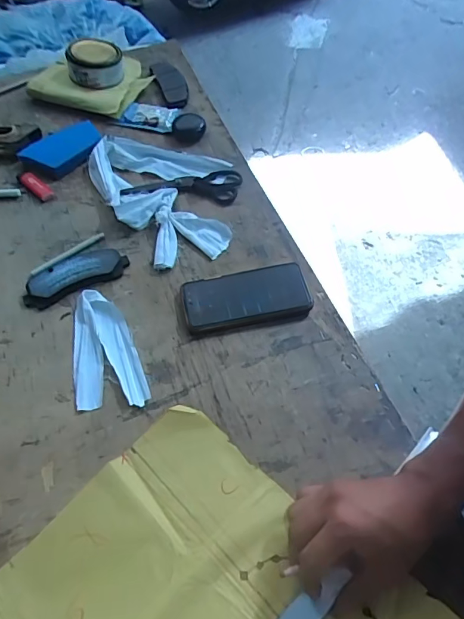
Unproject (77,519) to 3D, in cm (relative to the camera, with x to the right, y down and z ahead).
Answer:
(-15.5, 21.0, 43.4)

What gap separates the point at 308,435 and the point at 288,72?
7.665 feet

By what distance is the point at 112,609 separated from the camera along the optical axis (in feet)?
1.286

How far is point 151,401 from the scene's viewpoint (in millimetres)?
507

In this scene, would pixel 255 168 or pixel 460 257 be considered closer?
pixel 460 257

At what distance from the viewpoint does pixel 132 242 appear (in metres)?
0.652

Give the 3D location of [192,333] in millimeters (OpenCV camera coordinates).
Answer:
(-50, 31, 550)

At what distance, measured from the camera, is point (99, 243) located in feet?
2.129

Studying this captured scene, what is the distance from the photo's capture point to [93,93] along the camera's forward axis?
0.845 m

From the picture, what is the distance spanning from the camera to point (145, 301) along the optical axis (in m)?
0.589

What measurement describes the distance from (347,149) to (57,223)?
1823 millimetres

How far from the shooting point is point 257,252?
631mm

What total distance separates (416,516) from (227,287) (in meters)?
0.342

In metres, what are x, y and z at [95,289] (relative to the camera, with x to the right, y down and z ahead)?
(-0.189, -0.028, 0.597)

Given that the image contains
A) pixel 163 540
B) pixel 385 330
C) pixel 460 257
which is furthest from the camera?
pixel 460 257

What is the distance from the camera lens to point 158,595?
1.305ft

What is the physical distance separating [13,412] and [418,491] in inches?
17.26

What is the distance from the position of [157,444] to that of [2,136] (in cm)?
64.2

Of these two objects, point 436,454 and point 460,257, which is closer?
point 436,454

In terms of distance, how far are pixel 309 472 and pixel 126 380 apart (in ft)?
0.767

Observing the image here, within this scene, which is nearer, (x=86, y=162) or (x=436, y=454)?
(x=436, y=454)

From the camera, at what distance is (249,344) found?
1.796 ft

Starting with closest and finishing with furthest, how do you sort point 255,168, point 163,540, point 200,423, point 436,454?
point 436,454 → point 163,540 → point 200,423 → point 255,168
